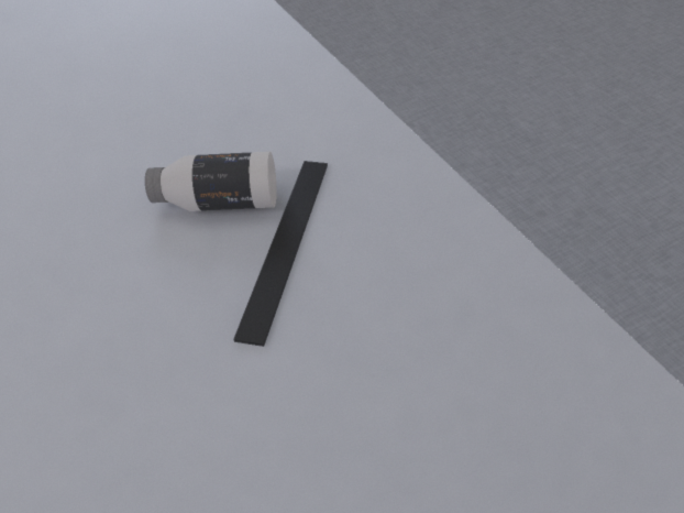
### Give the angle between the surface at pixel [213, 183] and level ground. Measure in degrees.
51

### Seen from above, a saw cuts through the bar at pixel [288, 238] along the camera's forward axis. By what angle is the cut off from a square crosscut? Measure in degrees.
78

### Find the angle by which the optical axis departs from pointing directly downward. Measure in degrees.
42

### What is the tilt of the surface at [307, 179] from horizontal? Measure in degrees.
0

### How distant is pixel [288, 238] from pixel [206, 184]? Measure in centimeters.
8.0

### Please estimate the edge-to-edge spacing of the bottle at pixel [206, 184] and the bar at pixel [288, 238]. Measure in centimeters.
0.9

